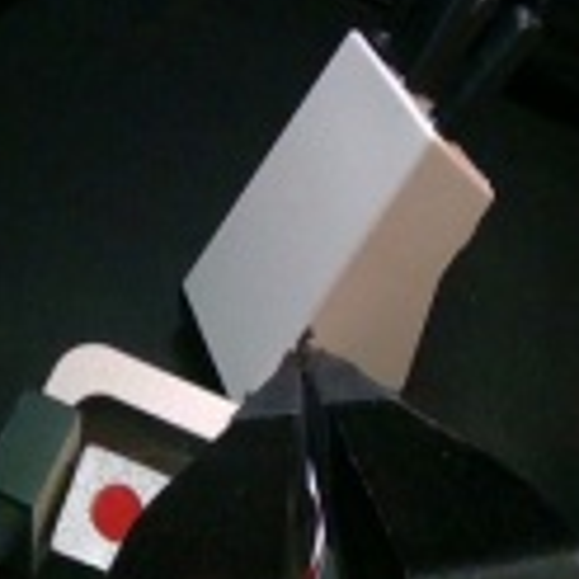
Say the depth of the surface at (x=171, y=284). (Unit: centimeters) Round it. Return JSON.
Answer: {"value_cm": 41}
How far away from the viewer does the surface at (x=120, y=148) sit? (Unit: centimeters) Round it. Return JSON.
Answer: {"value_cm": 46}
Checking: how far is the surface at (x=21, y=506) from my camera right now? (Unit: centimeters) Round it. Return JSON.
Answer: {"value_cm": 26}
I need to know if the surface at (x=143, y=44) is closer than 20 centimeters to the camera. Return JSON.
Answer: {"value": false}
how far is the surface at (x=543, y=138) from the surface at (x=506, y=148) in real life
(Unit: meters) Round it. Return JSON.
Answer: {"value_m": 0.05}
